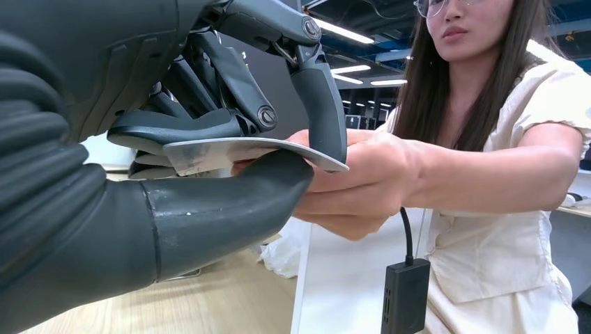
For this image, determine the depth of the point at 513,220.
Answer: It's about 19.7 in away.
